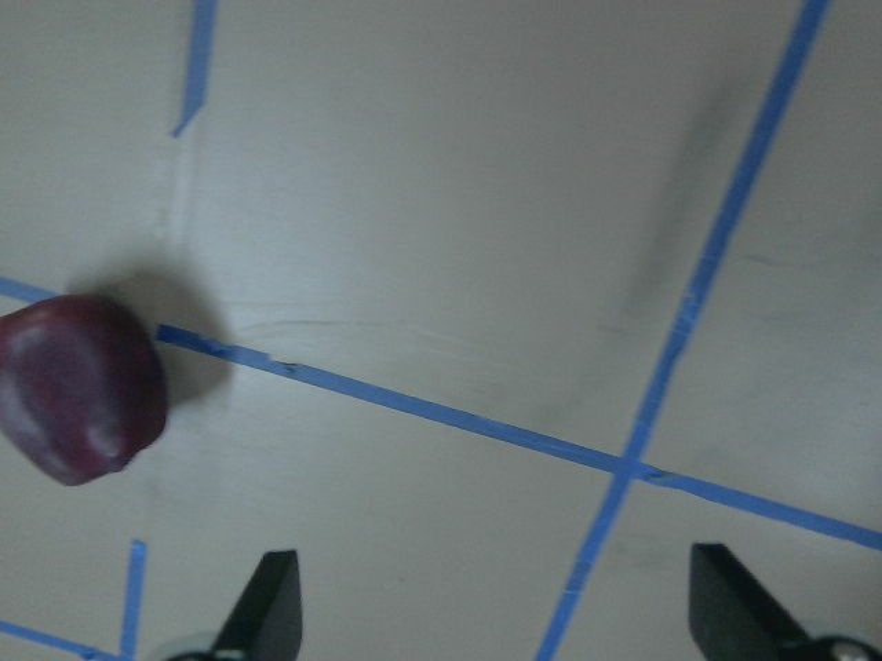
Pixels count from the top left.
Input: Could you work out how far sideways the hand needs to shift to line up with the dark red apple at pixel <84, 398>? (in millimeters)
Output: 176 mm to the left
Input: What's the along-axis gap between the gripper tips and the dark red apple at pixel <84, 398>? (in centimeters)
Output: 12.9 cm
